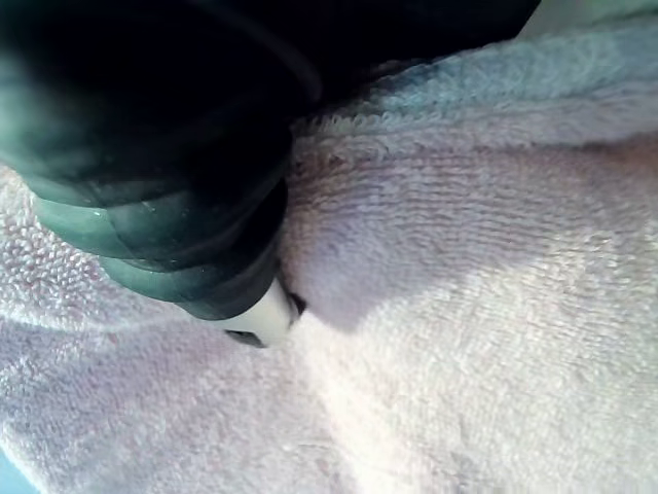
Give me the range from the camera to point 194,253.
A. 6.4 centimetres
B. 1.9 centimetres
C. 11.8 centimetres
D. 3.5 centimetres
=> A. 6.4 centimetres
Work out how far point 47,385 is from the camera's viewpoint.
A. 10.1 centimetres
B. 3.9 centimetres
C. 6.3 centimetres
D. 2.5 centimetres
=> A. 10.1 centimetres
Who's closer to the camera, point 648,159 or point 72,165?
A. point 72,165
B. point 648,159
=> A. point 72,165
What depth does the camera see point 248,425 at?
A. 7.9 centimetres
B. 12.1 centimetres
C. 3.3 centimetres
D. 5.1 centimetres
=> B. 12.1 centimetres
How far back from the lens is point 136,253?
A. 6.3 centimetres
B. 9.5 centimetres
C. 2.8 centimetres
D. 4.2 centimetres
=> A. 6.3 centimetres
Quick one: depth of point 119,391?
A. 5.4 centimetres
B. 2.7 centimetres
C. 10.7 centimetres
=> C. 10.7 centimetres
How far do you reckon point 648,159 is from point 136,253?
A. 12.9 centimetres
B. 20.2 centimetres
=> A. 12.9 centimetres
